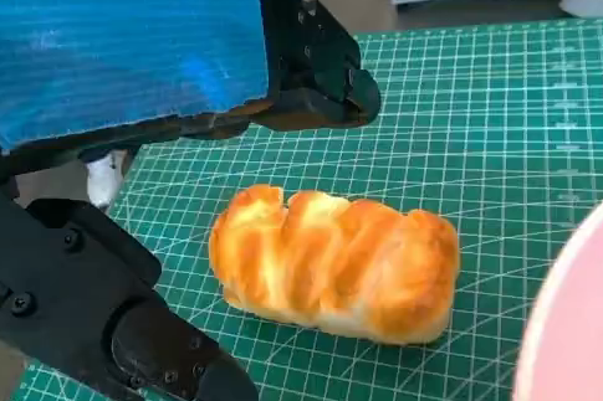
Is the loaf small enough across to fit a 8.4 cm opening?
yes
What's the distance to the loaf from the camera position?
Depth: 19.7 cm.
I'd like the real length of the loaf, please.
It's 10.6 cm long.
